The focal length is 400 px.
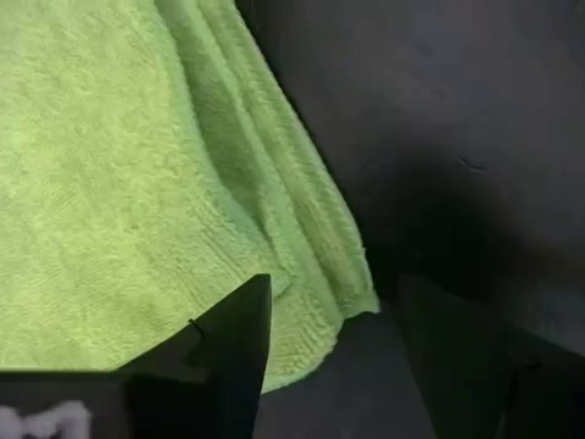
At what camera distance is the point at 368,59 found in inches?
4.76

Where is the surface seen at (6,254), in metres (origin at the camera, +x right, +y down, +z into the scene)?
(-0.116, 0.014, 0.159)

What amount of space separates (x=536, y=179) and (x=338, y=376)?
0.09 metres

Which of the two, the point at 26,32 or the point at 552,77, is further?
the point at 26,32

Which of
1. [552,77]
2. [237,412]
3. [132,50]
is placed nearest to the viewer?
[237,412]

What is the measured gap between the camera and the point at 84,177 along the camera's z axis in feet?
0.48

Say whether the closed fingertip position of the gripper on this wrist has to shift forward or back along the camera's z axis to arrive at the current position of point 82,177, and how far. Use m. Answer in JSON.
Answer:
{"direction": "forward", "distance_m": 0.037}

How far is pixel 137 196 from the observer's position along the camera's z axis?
13.9cm

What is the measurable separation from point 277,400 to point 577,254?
0.11 metres

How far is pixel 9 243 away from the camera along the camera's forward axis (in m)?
0.16

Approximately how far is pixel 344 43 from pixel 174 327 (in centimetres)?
11.0

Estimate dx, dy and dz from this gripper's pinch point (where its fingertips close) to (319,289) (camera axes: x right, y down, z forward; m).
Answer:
(-0.003, 0.003, 0.015)

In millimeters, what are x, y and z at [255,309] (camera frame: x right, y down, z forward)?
(-8, 18, 81)

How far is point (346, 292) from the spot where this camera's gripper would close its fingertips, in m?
0.02

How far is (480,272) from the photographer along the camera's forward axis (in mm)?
117

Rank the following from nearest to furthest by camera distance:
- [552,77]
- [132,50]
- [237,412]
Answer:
[237,412]
[552,77]
[132,50]

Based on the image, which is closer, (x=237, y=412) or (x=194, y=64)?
(x=237, y=412)

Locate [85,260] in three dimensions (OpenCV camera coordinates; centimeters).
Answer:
(-7.8, 1.5, 14.8)

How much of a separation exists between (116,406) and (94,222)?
0.413 ft

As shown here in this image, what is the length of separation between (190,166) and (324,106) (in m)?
0.05

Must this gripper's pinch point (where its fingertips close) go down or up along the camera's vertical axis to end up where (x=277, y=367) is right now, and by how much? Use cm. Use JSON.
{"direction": "down", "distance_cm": 2.8}

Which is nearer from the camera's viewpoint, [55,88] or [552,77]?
[552,77]

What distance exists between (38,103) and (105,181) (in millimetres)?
43

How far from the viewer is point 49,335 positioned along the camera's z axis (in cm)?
15.4

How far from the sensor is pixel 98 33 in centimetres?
13.8

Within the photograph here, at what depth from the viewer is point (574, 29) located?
104mm

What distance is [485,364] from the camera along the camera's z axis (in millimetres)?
64
